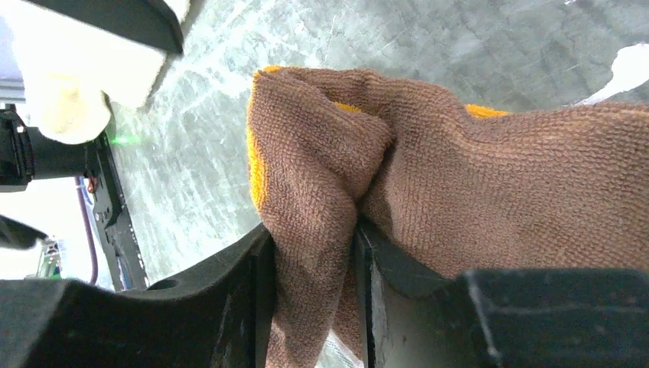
Along the camera's viewing axis, the spot at pixel [461, 37] is 11.6 centimeters out.
Of the two, the spot at pixel [102, 271] and the spot at pixel [464, 172], the farther is the spot at pixel [102, 271].
The estimated depth of the spot at pixel [566, 135] from the camera is 7.9 centimeters.
The depth of the spot at pixel [562, 244] is 8.6 centimeters.
